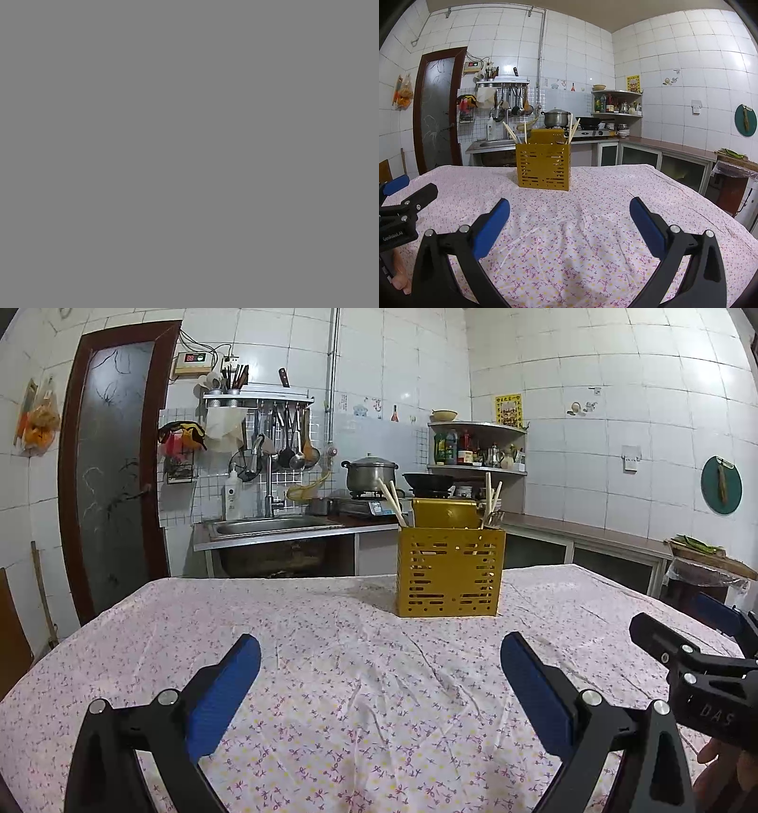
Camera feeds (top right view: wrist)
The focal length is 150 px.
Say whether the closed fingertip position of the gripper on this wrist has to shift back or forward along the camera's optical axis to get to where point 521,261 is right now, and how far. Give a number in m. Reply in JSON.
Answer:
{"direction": "forward", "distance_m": 0.033}

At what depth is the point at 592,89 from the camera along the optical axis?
198.2 cm

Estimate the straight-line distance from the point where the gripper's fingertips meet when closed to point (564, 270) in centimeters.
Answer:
12.3

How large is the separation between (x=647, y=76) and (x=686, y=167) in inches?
55.77

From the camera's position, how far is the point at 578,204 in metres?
0.326

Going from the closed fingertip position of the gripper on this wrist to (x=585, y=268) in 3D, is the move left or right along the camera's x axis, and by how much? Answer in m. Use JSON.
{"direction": "right", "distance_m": 0.022}

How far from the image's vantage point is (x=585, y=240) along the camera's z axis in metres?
0.213

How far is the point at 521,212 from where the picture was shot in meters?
0.286

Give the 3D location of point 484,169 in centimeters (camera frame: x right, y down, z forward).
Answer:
(-35.7, 5.9, 53.9)

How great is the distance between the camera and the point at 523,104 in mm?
1461

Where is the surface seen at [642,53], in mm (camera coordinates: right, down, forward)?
(1103, -1538, 1589)

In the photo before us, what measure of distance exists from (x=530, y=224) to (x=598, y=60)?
2424 millimetres

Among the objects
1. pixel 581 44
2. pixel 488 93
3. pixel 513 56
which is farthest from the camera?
pixel 581 44

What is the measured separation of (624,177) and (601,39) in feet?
8.269

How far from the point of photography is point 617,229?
23.7 cm

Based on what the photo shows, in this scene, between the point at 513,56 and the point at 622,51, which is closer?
the point at 513,56

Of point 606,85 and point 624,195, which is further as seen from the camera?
point 606,85

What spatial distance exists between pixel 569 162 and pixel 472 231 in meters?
0.340

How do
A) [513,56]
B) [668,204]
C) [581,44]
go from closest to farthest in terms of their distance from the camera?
1. [668,204]
2. [513,56]
3. [581,44]

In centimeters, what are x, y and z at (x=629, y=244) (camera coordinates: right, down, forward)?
(10.1, 14.7, 19.3)

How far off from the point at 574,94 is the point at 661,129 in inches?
49.75

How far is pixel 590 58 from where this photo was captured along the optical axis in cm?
185.3

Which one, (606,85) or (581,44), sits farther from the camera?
(606,85)

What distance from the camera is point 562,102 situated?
1796 millimetres

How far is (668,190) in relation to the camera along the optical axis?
1.181 ft

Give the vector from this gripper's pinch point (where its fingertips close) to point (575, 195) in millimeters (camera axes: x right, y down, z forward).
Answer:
(16, 66, 244)

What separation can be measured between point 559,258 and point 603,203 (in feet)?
0.607
